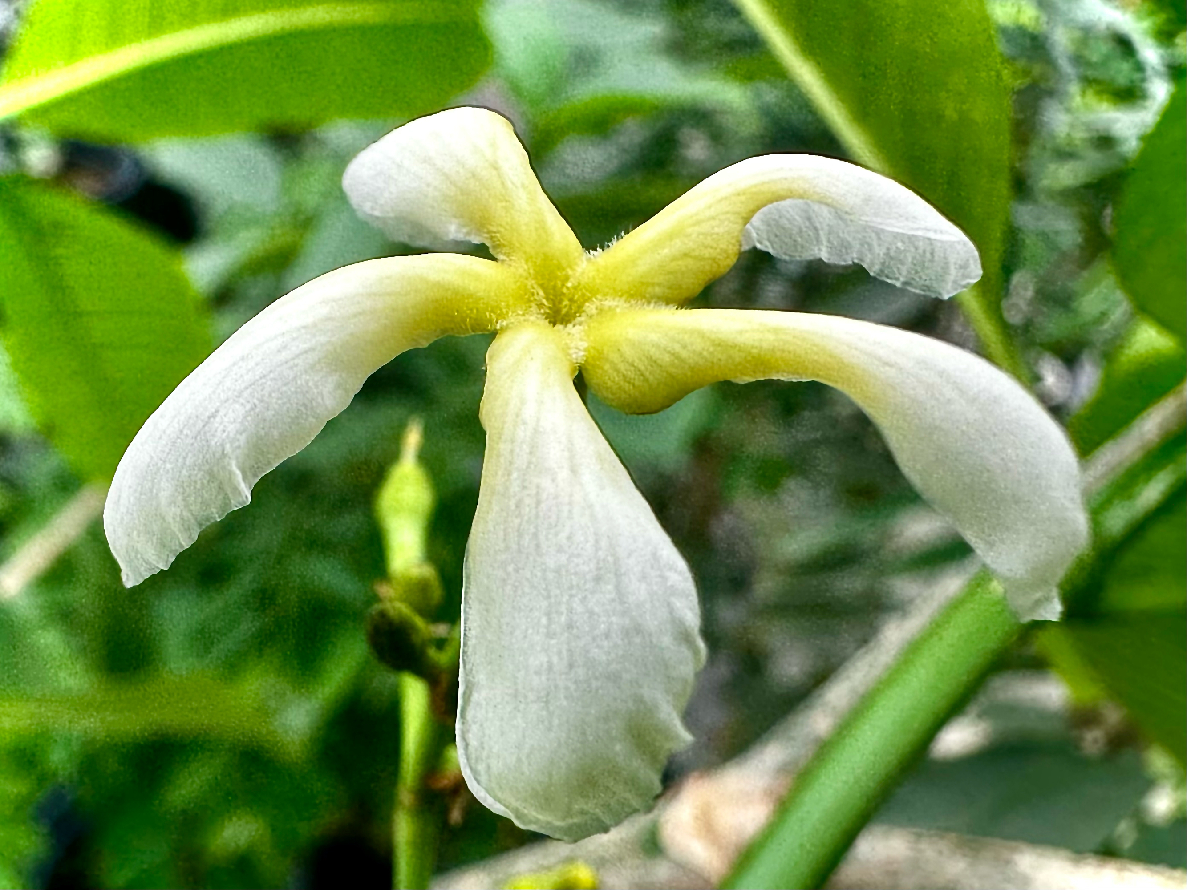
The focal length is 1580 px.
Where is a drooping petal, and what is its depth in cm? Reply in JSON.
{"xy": [568, 611], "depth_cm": 8.0}
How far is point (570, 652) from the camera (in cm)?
7.9
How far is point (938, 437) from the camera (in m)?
0.086
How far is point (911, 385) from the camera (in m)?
0.086
